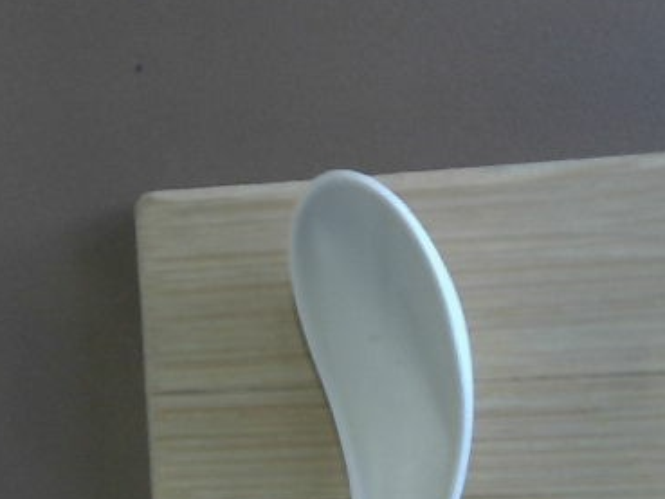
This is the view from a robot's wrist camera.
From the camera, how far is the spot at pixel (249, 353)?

Approximately 16.8 centimetres

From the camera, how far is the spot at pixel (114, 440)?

Approximately 19.0 centimetres

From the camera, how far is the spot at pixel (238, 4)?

Approximately 18.4 centimetres

